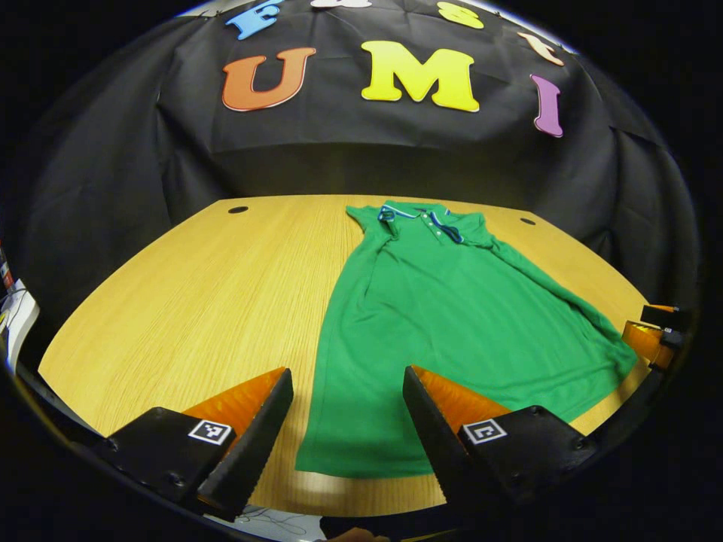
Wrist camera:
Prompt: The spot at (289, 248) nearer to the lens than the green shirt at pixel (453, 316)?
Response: No

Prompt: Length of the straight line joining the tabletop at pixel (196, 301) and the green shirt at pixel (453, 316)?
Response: 28.7 centimeters

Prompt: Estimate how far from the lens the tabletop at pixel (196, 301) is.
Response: 23.3 centimeters

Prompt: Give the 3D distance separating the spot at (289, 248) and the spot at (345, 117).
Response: 46.0 centimeters

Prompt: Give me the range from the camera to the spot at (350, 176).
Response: 61.2 centimeters

